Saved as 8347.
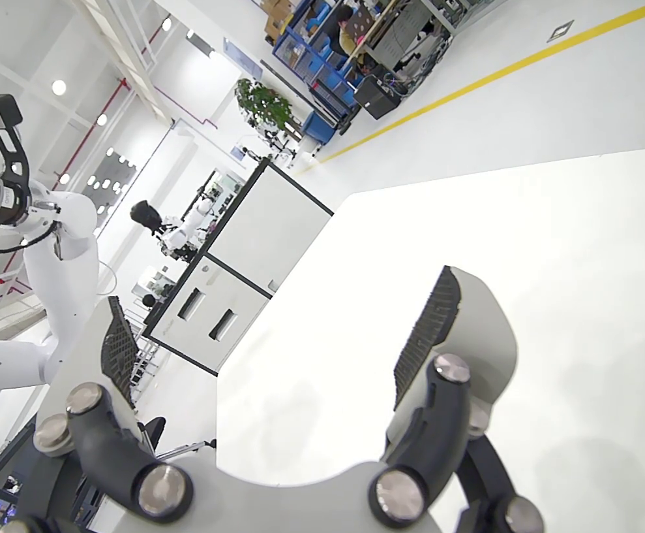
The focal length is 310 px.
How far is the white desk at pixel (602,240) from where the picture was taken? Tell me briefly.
About 0.24 m.

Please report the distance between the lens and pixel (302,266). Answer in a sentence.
It's roughly 0.80 m from the lens.

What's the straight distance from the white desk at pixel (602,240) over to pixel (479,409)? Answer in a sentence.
The distance is about 0.24 m.

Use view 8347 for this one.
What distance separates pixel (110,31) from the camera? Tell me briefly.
Estimated at 3.46 m.

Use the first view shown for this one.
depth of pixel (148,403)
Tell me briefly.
4.41 m.

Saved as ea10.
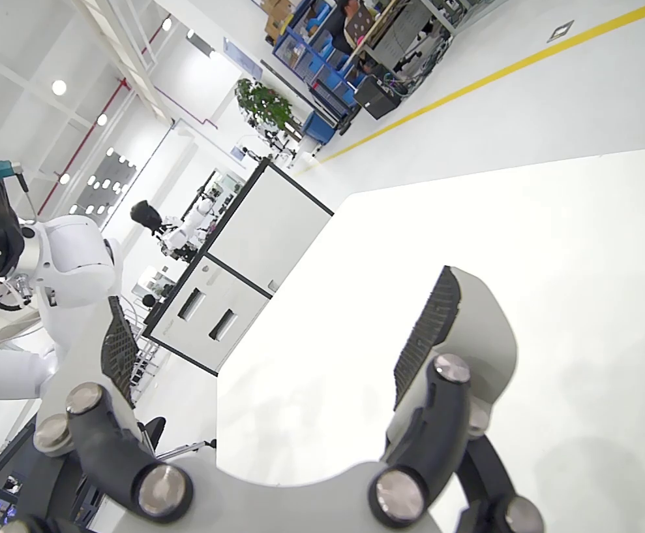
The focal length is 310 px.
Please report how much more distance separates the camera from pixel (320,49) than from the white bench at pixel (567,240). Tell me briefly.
Looks like 3.05 m.

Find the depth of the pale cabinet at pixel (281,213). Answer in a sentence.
It's 1.02 m away.

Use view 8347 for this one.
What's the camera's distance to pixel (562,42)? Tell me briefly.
Close to 1.74 m.

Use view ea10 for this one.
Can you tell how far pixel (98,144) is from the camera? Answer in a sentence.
It's 4.75 m away.

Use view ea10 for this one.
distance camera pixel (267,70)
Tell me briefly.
3.41 m, roughly.

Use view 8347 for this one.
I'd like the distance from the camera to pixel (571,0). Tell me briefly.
Maybe 1.90 m.

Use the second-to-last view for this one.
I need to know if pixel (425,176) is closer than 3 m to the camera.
yes

